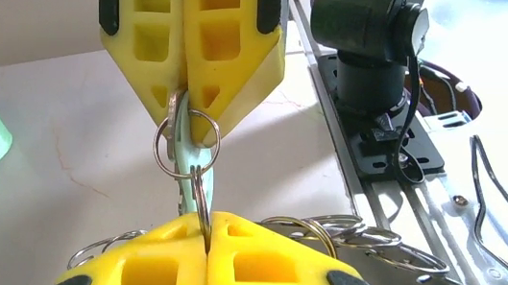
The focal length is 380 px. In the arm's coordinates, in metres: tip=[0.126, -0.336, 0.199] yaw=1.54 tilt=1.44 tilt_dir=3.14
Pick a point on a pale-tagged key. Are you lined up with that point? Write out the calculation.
Pale-tagged key: pixel (186, 171)
Where the gripper would land if lowered straight down: (209, 233)
Gap right in the picture: about -0.003 m
Gap up in the picture: about 0.014 m
Picture right, in the arm's axes = (cos(yaw), sin(yaw)) = (cos(1.54), sin(1.54)) = (0.031, 1.000)
Picture up, in the arm's axes = (-sin(yaw), cos(yaw)) = (-1.000, 0.031)
Move = gap right * picture right + gap up * picture up = -0.003 * (0.031, 1.000) + 0.014 * (-1.000, 0.031) = (-0.014, -0.003) m
New position = tip + move = (0.126, -0.336) + (-0.014, -0.003) = (0.112, -0.339) m
Distance to move = sqrt((-0.014)^2 + (-0.003)^2) = 0.014 m
Lined up (within 0.02 m)? 0.014 < 0.02, so yes
